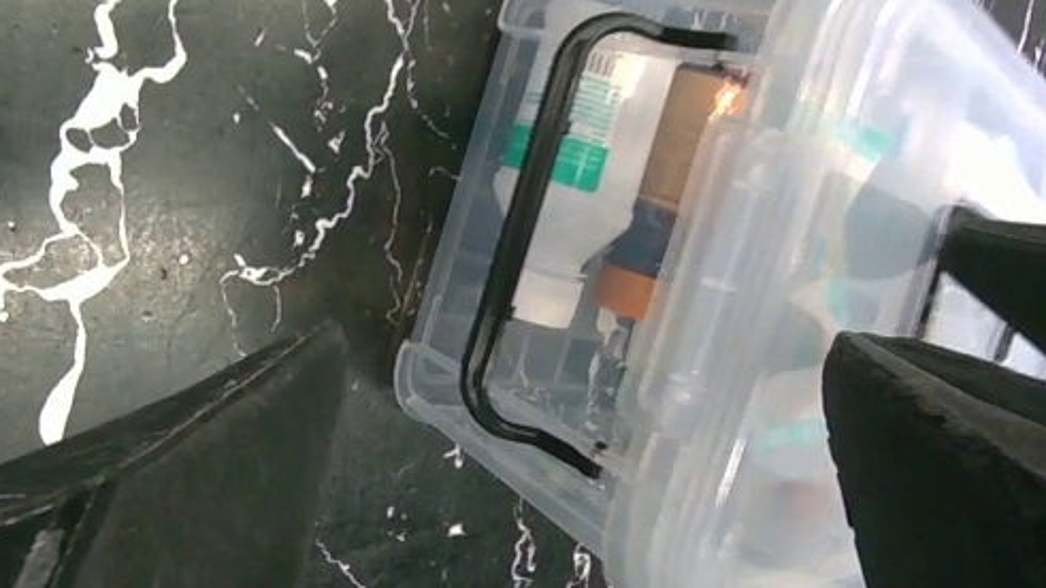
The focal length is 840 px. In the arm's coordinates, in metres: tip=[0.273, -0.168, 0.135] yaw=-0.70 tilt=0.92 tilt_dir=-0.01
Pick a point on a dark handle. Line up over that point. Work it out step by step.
Dark handle: pixel (503, 301)
Spot straight below the gripper: (271, 204)
Offset right in the picture ≈ 0.022 m
Offset up in the picture ≈ -0.014 m
Picture right, in the arm's axes = (cos(yaw), sin(yaw)) = (cos(-0.70), sin(-0.70)) = (0.765, -0.644)
Picture up, in the arm's axes = (-sin(yaw), cos(yaw)) = (0.644, 0.765)
Move = offset right * picture right + offset up * picture up = 0.022 * (0.765, -0.644) + (-0.014) * (0.644, 0.765) = (0.008, -0.025) m
New position = tip + move = (0.273, -0.168) + (0.008, -0.025) = (0.281, -0.193) m
Distance to move = sqrt(0.008^2 + (-0.025)^2) = 0.026 m
Lined up to begin with (within 0.02 m)? 0.026 >= 0.02, so no
